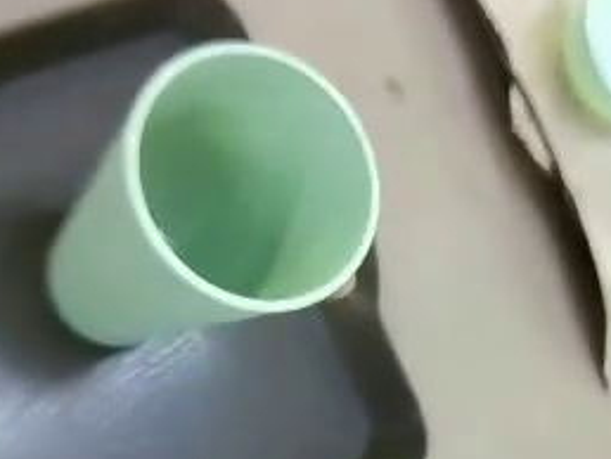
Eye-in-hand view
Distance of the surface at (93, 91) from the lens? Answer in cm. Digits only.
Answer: 42.7
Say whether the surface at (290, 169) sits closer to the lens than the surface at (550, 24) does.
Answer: Yes.
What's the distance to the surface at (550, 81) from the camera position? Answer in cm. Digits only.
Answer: 54.3
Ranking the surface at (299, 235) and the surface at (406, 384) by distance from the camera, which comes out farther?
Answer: surface at (406, 384)
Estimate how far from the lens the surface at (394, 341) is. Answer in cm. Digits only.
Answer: 48.1
